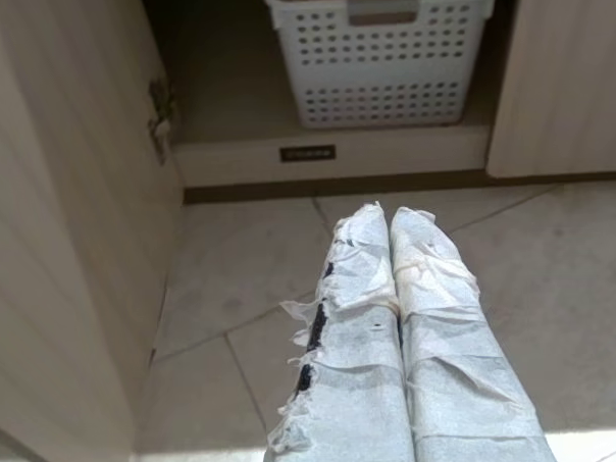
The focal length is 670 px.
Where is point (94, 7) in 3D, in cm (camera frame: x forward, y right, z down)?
(64.2, -19.9, -20.8)

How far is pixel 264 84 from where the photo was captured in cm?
95.1

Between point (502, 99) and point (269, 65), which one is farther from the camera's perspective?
point (269, 65)

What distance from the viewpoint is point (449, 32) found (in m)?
0.769

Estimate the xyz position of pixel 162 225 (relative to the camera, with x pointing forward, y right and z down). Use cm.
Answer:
(81.0, -17.4, -0.5)

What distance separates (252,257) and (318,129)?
195 millimetres

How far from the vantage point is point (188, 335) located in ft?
2.720

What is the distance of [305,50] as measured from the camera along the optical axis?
0.797 metres

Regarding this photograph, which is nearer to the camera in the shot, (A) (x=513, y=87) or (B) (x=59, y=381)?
(B) (x=59, y=381)

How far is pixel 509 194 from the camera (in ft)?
2.993

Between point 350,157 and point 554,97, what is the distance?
257mm

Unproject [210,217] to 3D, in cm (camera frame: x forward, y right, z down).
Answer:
(93.3, -13.4, -1.7)

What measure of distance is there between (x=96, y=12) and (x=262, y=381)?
43.3 centimetres

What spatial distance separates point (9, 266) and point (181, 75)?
21.56 inches

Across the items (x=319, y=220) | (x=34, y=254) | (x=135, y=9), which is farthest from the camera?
(x=319, y=220)

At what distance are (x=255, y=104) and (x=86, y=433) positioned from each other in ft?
1.636

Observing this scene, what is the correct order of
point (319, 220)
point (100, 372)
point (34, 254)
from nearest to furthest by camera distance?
point (34, 254)
point (100, 372)
point (319, 220)

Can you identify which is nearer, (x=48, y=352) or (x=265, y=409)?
(x=48, y=352)

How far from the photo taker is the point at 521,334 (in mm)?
787

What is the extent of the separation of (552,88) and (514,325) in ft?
0.922

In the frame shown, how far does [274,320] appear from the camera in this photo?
82.9 cm

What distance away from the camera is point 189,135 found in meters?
0.903

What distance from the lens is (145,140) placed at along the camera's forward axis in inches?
30.08
